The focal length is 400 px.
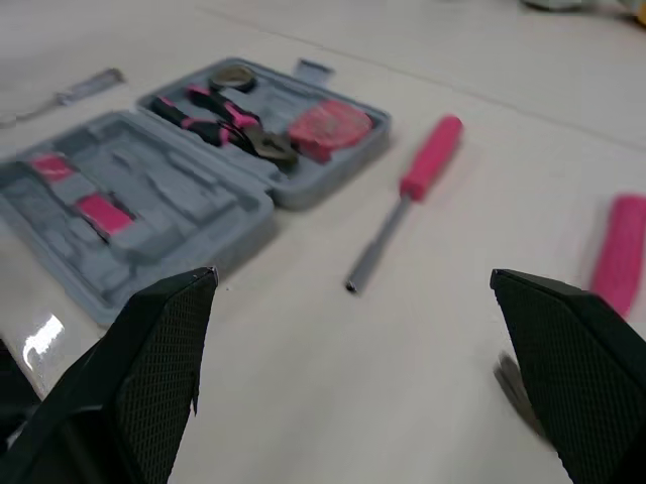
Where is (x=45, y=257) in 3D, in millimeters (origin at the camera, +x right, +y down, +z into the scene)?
(-166, 14, 237)

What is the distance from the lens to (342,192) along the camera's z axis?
0.897 ft

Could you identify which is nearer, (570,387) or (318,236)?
(570,387)

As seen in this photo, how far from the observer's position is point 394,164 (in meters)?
0.289

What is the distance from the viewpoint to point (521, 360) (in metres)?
0.089

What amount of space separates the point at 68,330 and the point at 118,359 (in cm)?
18.9

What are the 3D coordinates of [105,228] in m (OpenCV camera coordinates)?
(-0.134, -0.004, 0.245)

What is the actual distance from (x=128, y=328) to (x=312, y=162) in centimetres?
23.4

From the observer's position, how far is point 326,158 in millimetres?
288

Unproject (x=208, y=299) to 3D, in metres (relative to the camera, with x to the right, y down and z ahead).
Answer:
(-0.027, 0.015, 0.095)

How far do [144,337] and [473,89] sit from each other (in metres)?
0.368

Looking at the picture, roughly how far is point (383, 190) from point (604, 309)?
206 mm

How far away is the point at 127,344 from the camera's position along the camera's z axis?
0.210ft

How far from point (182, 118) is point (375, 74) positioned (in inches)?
7.56

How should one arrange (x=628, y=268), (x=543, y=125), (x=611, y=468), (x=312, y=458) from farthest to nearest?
(x=543, y=125)
(x=628, y=268)
(x=312, y=458)
(x=611, y=468)

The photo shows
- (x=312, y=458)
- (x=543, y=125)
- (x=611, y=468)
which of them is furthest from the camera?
(x=543, y=125)

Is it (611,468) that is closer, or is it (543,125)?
(611,468)

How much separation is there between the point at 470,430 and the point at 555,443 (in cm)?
10.0

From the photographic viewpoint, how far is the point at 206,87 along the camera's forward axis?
1.237 feet

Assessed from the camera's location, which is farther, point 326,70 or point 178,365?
point 326,70

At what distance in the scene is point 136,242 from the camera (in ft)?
0.791

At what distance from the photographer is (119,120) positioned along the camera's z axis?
0.335m

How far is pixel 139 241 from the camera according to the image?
24.1cm
